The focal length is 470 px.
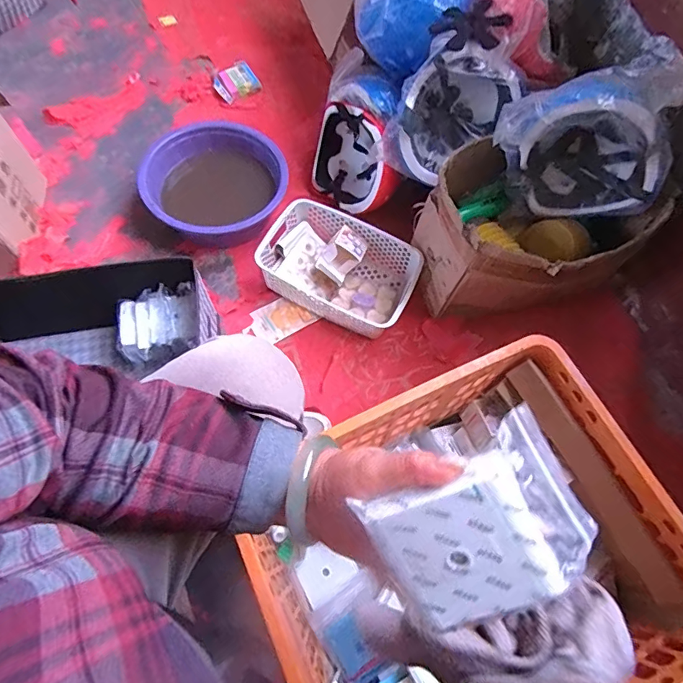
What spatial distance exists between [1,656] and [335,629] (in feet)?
1.864

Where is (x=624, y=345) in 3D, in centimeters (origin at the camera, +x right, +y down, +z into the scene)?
(54.8, 0.6, 91.3)

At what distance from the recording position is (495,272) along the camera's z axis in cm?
75.5

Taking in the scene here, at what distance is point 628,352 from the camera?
918mm

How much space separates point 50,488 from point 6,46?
1501mm

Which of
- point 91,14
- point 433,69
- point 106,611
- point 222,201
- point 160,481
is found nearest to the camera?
point 106,611

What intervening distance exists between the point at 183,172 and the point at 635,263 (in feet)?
3.177

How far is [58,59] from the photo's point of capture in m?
1.219

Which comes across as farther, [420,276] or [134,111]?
[134,111]

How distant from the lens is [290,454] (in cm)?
32.6

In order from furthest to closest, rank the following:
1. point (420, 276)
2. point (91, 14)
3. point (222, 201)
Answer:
point (91, 14) → point (222, 201) → point (420, 276)

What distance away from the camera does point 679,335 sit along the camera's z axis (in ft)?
2.824

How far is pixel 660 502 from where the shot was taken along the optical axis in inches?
22.61

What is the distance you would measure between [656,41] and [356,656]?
104.8cm

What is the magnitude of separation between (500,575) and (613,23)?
956mm

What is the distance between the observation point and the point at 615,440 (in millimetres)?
594

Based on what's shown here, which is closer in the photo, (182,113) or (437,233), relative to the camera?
(437,233)

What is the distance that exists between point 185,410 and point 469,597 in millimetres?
217

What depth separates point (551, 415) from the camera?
0.682 meters

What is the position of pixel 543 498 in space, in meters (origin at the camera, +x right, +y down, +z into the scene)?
(0.116, 0.090, 0.273)

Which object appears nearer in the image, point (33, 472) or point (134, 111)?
point (33, 472)

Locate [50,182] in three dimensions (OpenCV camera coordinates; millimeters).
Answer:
(-677, -372, 1083)

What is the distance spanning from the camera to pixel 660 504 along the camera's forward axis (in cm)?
57.4
